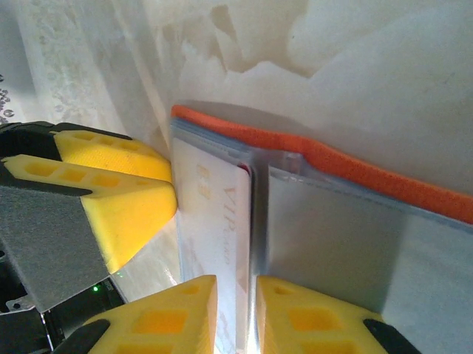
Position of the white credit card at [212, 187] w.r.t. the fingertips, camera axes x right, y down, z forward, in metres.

(-0.009, -0.033, 0.008)

